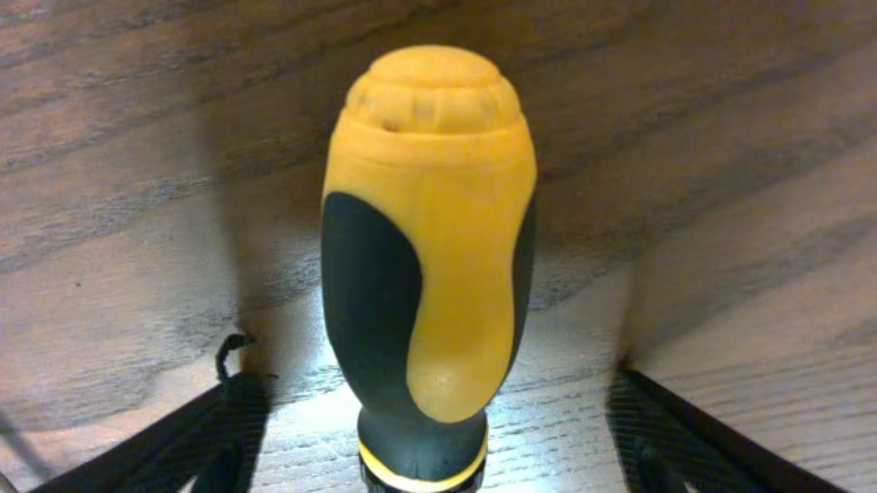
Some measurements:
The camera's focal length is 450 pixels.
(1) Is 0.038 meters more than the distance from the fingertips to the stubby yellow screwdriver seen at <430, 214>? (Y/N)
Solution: N
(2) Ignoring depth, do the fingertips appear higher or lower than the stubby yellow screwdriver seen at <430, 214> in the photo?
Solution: lower
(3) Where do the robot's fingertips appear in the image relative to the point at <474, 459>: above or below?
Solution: above
